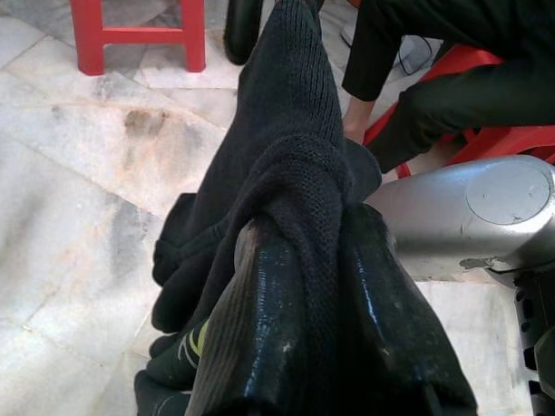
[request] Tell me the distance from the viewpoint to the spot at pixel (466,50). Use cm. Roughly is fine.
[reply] 82cm
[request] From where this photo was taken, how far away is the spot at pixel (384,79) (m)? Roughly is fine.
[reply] 0.93m
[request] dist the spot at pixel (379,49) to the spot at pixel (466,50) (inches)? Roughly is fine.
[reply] 8in
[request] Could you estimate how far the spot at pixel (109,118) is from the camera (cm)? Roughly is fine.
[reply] 95cm
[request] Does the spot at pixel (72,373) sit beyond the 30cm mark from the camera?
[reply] Yep
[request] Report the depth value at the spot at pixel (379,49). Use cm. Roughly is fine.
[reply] 86cm
